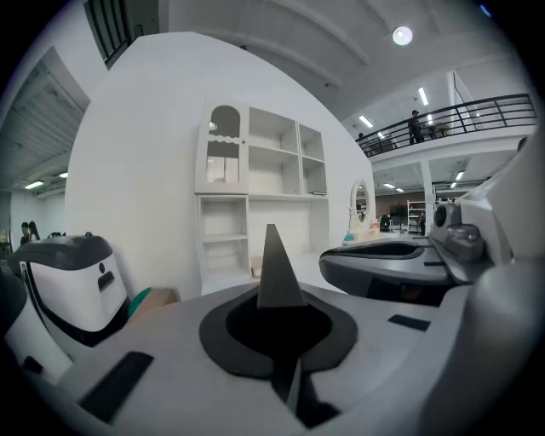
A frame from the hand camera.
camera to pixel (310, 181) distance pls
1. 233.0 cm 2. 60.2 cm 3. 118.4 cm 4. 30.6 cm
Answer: 3
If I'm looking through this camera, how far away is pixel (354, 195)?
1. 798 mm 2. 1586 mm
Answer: 2
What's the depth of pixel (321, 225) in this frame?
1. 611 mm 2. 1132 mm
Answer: 2
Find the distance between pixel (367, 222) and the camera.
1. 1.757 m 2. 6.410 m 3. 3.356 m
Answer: 1
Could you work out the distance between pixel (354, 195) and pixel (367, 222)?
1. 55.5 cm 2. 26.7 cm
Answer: 1
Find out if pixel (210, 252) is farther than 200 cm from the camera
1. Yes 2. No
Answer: 2
